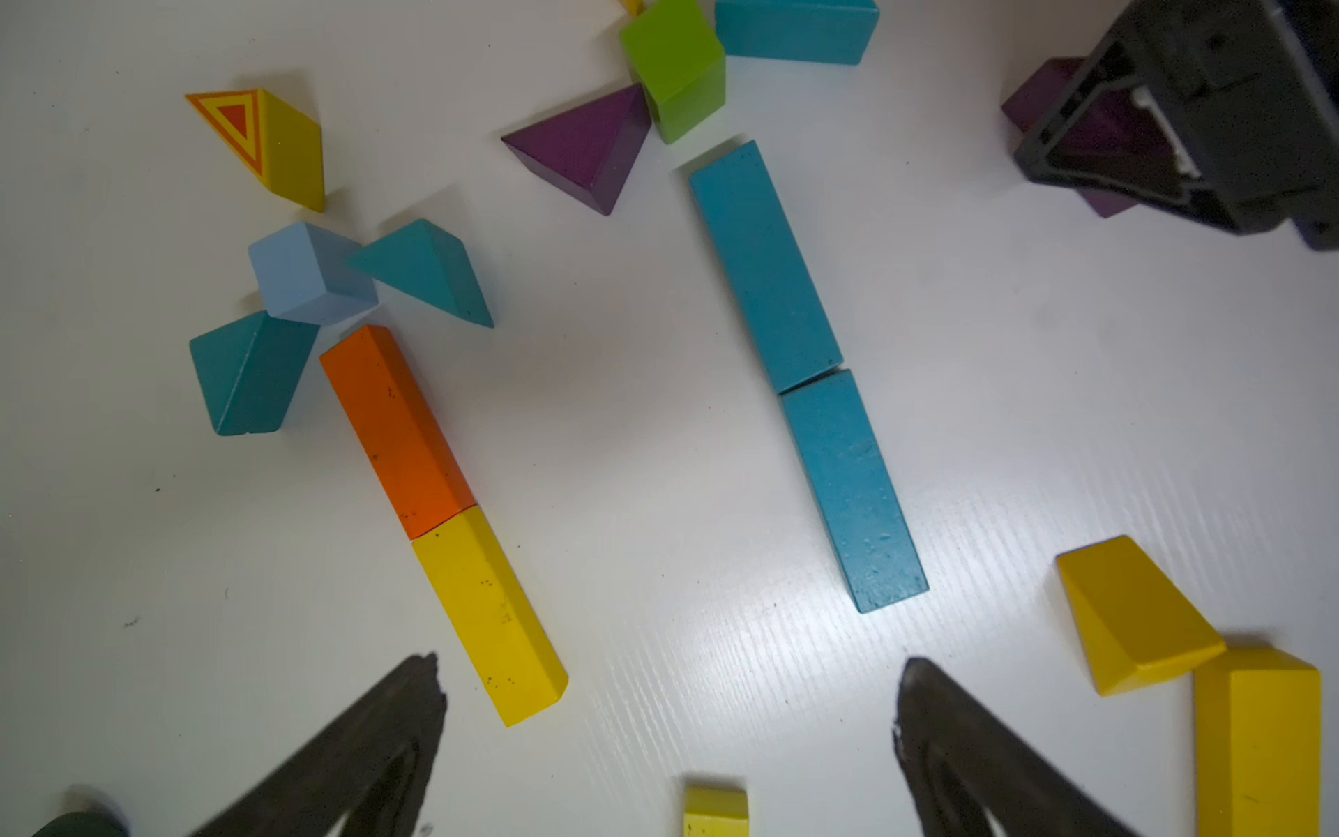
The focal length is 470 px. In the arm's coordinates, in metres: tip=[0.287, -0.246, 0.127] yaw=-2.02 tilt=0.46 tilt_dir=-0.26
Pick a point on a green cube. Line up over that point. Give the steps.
Green cube: pixel (674, 65)
Spot straight below the gripper: (693, 532)
Gap right in the image ≈ -0.006 m
Gap up in the image ≈ 0.168 m
Image right, in the arm's axes = (cos(yaw), sin(yaw)) = (cos(-2.02), sin(-2.02)) = (-0.434, -0.901)
Image up, in the arm's axes = (-sin(yaw), cos(yaw)) = (0.901, -0.434)
Move = gap right × image right + gap up × image up = -0.006 × (-0.434, -0.901) + 0.168 × (0.901, -0.434) = (0.154, -0.068) m
Goal = tip + move = (0.287, -0.246) + (0.154, -0.068) = (0.441, -0.314) m
Distance to move = √(0.154² + (-0.068)²) = 0.168 m
Lined up to begin with (within 0.02 m)? 0.168 ≥ 0.02, so no
